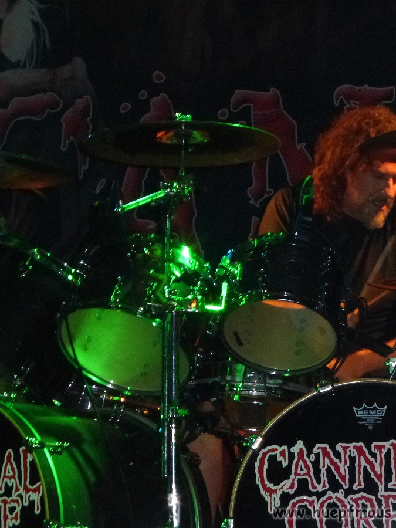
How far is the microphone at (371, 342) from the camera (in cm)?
647.0
